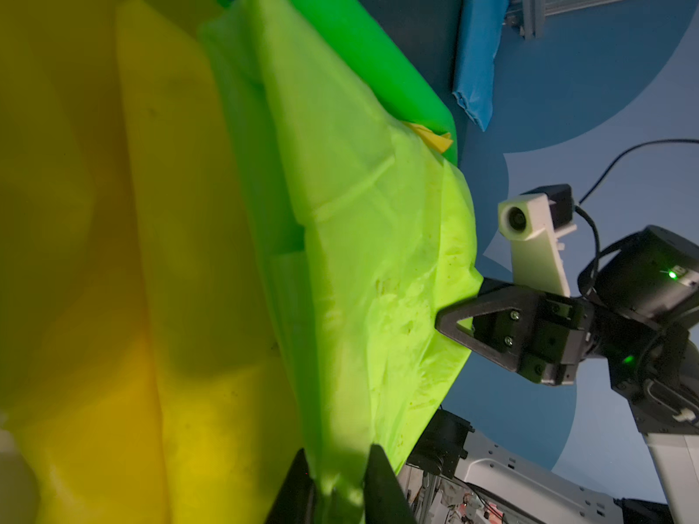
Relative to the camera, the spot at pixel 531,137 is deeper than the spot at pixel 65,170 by 575 millimetres.
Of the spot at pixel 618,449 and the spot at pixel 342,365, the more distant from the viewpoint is the spot at pixel 618,449.
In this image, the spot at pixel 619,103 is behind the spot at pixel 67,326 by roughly 493 millimetres.
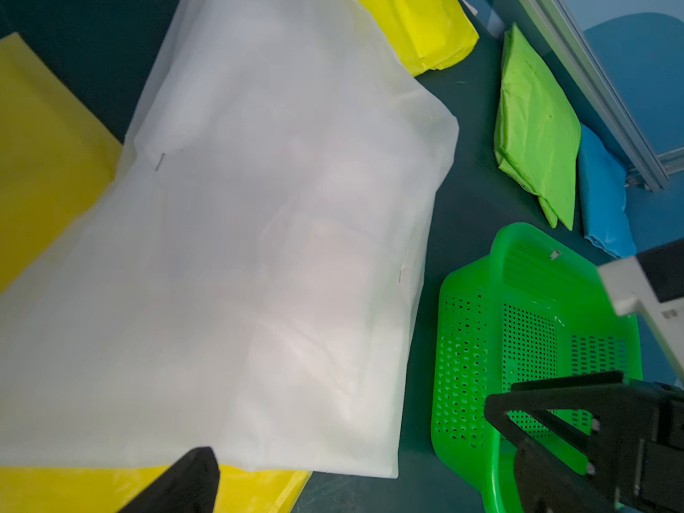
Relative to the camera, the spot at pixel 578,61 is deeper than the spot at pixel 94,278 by 311 millimetres.
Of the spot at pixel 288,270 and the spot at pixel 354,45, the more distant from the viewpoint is the spot at pixel 354,45.
